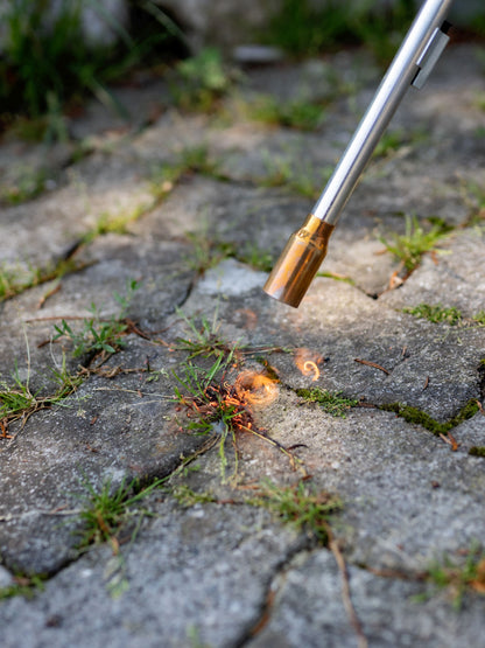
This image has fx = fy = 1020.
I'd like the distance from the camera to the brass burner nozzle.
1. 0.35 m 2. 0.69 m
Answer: 2
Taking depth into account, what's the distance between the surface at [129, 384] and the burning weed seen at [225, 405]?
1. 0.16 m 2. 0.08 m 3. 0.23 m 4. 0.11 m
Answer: 2
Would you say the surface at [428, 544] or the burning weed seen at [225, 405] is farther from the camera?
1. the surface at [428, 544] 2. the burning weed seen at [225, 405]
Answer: 2
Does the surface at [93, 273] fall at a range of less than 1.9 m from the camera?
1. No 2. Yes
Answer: 2
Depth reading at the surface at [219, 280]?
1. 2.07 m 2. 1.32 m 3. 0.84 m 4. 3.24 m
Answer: 3
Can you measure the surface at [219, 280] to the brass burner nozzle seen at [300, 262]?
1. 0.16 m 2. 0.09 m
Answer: 1
